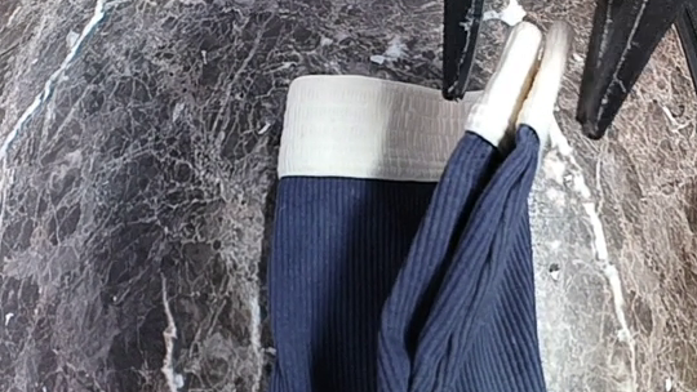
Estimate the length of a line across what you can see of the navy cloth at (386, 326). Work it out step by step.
Real size ≈ 8.0 cm
Edge pixels: (272, 326), (536, 326)
Size in the image = 536 − 272 = 264 px
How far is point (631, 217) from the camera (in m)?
0.17
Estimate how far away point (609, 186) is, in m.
0.18
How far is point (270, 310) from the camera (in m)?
0.14
